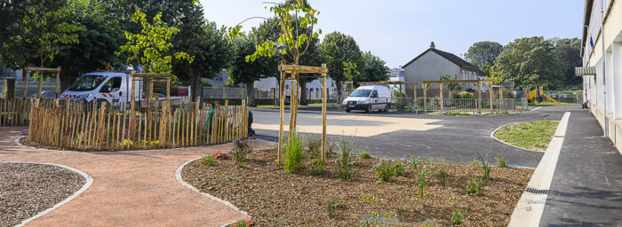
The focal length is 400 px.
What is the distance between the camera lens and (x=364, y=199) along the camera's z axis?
17.0ft

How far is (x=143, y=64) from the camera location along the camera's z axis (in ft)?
56.0

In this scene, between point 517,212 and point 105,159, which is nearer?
point 517,212

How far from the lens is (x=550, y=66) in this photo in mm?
69562

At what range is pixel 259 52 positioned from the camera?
7.23m

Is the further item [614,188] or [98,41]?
[98,41]

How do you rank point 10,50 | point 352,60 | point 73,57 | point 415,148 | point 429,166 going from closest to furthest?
point 429,166 → point 415,148 → point 10,50 → point 73,57 → point 352,60

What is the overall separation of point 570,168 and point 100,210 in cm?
764

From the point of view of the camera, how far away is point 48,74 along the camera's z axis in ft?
70.6

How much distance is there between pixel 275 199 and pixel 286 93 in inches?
2191

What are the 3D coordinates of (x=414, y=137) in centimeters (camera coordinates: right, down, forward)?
(348, 82, 1329)

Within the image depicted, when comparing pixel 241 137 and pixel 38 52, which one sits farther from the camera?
pixel 38 52

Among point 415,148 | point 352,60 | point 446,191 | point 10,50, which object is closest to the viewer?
point 446,191

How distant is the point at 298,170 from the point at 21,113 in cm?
1393

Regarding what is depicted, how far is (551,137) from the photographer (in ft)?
40.6

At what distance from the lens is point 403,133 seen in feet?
48.5

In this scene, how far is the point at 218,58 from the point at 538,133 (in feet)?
79.3

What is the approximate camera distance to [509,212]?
4656mm

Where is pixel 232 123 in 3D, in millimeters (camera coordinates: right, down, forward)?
(-2328, 302, 11695)

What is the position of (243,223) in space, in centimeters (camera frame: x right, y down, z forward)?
(-70, 114, 407)

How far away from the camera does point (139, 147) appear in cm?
990

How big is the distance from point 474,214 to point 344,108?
2925cm

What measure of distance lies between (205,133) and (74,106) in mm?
3979
